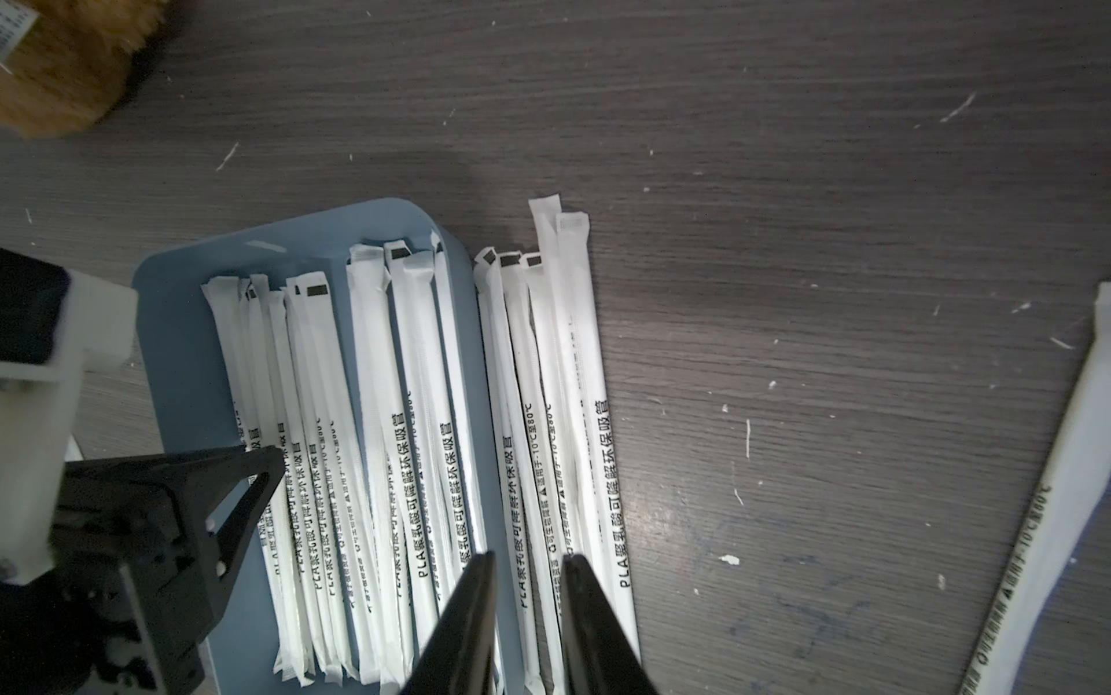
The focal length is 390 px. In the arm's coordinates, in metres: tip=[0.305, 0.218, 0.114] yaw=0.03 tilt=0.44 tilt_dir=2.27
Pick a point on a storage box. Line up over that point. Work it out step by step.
Storage box: pixel (283, 249)
Where the gripper would land: (600, 436)
Offset right in the picture ≈ -0.164 m
Offset up in the picture ≈ 0.084 m
Picture right, in the arm's axes = (cos(yaw), sin(yaw)) = (cos(0.03), sin(0.03)) = (1.000, 0.030)
Picture up, in the arm's axes = (-sin(yaw), cos(yaw)) = (-0.030, 1.000)
Move = offset right · picture right + offset up · picture up = -0.164 · (1.000, 0.030) + 0.084 · (-0.030, 1.000) = (-0.167, 0.079) m
Target = tip + move = (0.305, 0.218) + (-0.167, 0.079) = (0.138, 0.297) m
Distance to move = √((-0.167)² + 0.079²) = 0.185 m
Lined up to begin with (within 0.02 m)? 0.185 ≥ 0.02, so no
